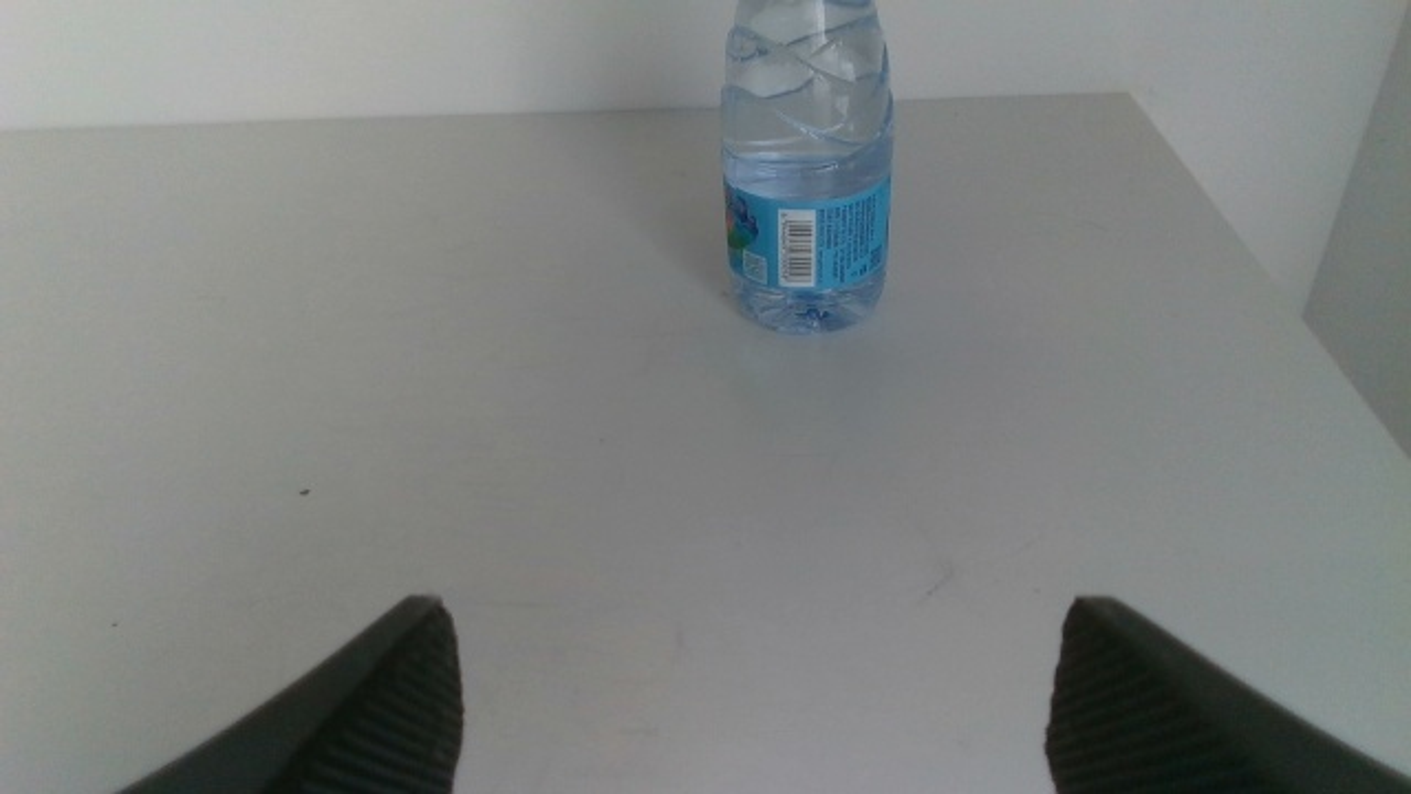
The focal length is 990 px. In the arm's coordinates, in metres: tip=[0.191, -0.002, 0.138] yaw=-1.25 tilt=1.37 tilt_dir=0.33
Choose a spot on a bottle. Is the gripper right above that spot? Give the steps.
Bottle: at (805, 164)
Where the gripper would land: below the image
Offset right in the image ≈ 0.029 m
Offset up in the image ≈ 0.275 m
Image right, in the arm's axes = (cos(yaw), sin(yaw)) = (cos(-1.25), sin(-1.25)) = (0.315, -0.949)
Image up, in the arm's axes = (-sin(yaw), cos(yaw)) = (0.949, 0.315)
Move = offset right × image right + offset up × image up = 0.029 × (0.315, -0.949) + 0.275 × (0.949, 0.315) = (0.270, 0.059) m
New position = tip + move = (0.191, -0.002) + (0.270, 0.059) = (0.461, 0.057) m
Distance to move = √(0.270² + 0.059²) = 0.276 m
Lined up (within 0.02 m)? 0.276 ≥ 0.02, so no
